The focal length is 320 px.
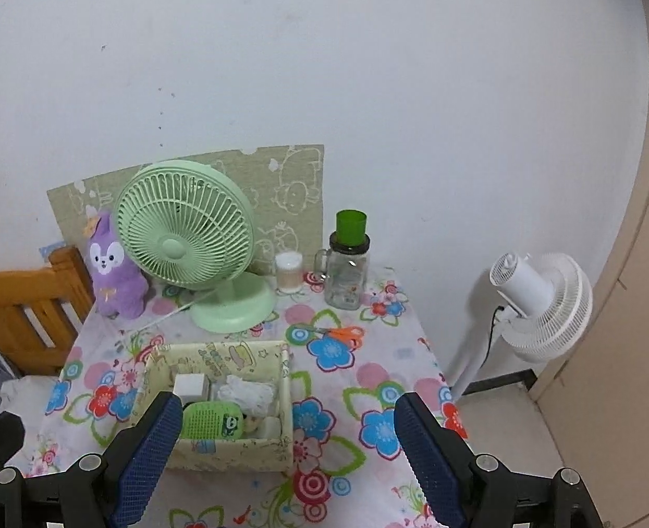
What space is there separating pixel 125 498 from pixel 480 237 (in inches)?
33.68

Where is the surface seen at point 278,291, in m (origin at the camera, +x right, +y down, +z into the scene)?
(-0.096, 0.057, 0.666)

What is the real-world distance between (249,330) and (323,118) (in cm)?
41.8

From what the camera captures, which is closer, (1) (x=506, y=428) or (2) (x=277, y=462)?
(2) (x=277, y=462)

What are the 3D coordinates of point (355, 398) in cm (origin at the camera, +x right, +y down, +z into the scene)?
(5.1, 20.2, 45.6)

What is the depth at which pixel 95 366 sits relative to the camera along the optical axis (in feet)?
1.540

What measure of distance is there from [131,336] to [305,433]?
39.4 centimetres

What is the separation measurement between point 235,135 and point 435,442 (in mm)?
582

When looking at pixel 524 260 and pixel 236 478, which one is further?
pixel 524 260

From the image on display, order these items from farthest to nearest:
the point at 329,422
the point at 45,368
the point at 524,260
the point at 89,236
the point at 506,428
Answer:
the point at 506,428
the point at 45,368
the point at 524,260
the point at 89,236
the point at 329,422

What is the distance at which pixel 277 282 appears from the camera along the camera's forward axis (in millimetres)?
662

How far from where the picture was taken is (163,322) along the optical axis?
57.8 centimetres

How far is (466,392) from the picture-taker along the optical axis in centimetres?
125.7

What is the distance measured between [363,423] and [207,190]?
0.385 meters

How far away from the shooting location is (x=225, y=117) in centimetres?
52.2

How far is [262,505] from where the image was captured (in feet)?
1.019

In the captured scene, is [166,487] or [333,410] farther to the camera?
[333,410]

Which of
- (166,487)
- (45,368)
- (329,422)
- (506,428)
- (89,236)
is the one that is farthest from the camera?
(506,428)

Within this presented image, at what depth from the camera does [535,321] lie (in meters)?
0.652

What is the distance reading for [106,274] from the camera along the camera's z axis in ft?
1.744

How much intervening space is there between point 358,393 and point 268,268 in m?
0.363

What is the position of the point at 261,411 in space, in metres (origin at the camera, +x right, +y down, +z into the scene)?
(-0.082, 0.196, 0.390)

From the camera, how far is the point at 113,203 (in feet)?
1.828
